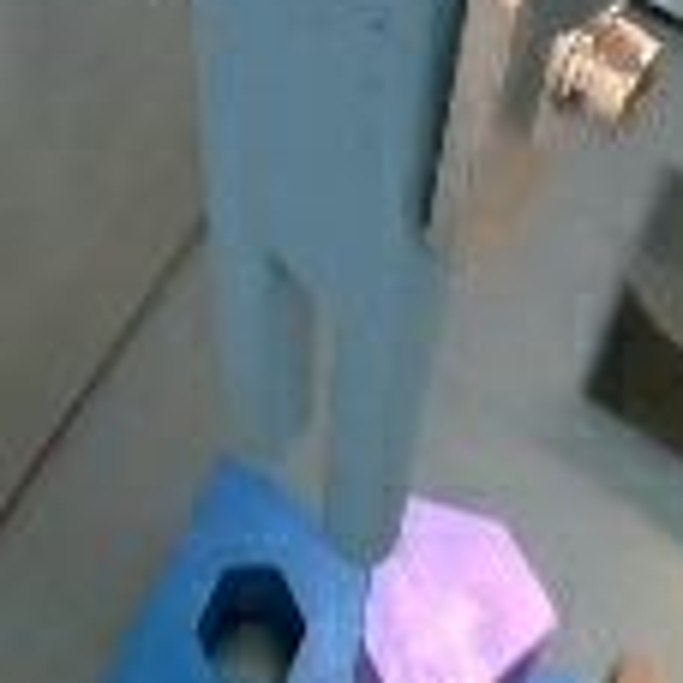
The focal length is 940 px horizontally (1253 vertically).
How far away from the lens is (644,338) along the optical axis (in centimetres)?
44.8

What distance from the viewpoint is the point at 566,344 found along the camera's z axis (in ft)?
1.665

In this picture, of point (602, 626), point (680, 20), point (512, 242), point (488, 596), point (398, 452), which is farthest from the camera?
point (680, 20)

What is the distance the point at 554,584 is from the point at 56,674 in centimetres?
22.9

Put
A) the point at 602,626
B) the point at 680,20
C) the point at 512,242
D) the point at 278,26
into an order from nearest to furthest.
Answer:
the point at 278,26
the point at 602,626
the point at 512,242
the point at 680,20

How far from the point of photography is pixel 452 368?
0.497 metres

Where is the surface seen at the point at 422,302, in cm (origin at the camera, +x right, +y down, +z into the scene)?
(1.4, -0.6, 17.3)

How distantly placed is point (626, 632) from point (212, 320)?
231 millimetres

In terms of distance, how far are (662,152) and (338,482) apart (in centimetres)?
41.2

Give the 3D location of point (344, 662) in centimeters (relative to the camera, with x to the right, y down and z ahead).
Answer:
(0.0, 9.4, 37.6)

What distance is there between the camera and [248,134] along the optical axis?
0.176 meters

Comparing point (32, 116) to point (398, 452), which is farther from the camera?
point (32, 116)

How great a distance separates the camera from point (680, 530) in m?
0.467

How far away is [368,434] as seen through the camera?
0.201 meters

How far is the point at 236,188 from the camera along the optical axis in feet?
0.619

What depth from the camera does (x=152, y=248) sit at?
493mm

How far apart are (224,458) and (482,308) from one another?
0.171 metres

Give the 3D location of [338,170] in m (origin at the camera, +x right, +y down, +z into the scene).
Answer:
(-0.001, -0.022, 0.162)

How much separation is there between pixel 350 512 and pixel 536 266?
32.6 cm

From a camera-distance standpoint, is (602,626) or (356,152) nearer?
(356,152)

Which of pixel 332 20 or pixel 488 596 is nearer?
pixel 332 20

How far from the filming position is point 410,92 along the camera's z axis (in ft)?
0.452
